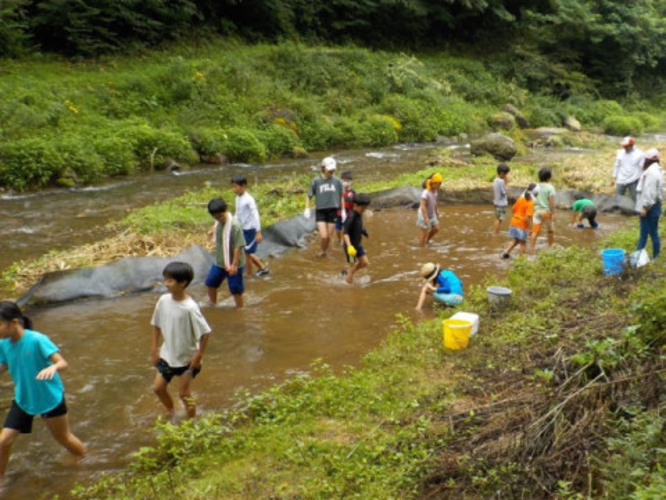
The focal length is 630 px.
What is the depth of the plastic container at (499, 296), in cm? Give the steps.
Edges: (486, 292), (512, 292)
True span ≈ 30.4 cm
Span in the image = 512 − 486 = 26 px
Depth = focal length × true span / span in the image = 630 × 30.4 / 26 = 736.6 cm
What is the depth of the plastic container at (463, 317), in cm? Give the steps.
Edges: (455, 312), (477, 332)
True span ≈ 32.0 cm
Span in the image = √((477 − 455)² + (332 − 312)²) = 30 px
Depth = focal length × true span / span in the image = 630 × 32.0 / 30 = 672.0 cm
